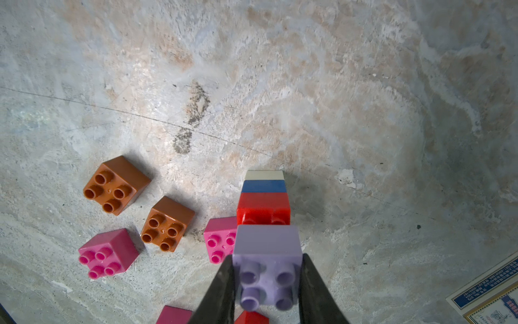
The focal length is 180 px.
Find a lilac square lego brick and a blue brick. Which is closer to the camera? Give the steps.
Lilac square lego brick: pixel (267, 258), depth: about 8.0 cm
Blue brick: pixel (252, 186), depth: about 13.4 cm
Compare the depths: 8.0 < 13.4
Answer: lilac square lego brick
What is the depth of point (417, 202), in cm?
16.6
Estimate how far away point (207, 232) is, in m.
0.155
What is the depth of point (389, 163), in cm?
15.6
